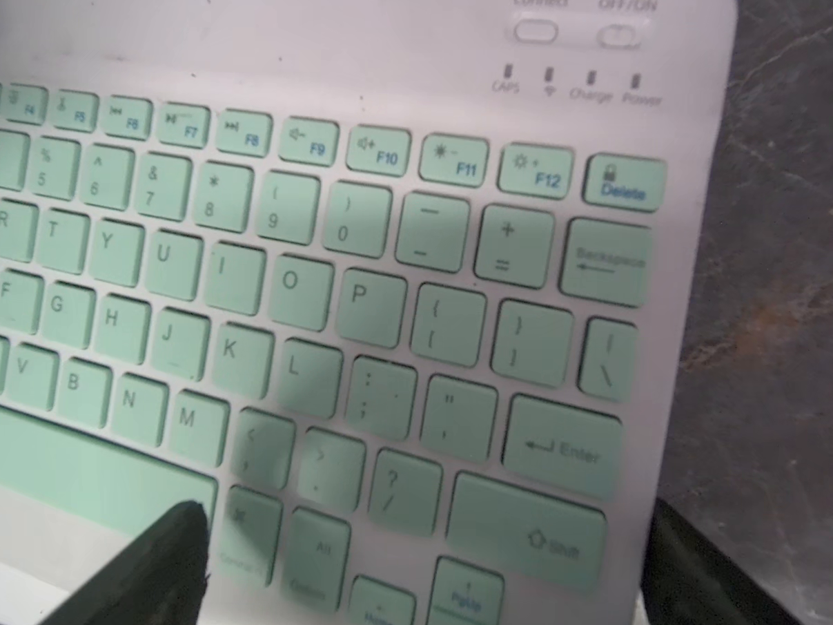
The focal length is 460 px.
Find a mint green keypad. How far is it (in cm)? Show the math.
Position in the image: (383, 383)
Opposite edges: (349, 393), (412, 403)
Size in the image = sqrt((412 - 349)^2 + (403 - 393)^2) = 64 px
Real size ≈ 1.4 cm
Distance from the camera = focal length * real size / size in the image = 460 * 1.4 / 64 = 10.1 cm
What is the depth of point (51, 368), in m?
0.119
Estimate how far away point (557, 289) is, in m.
0.092
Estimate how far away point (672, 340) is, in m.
0.087
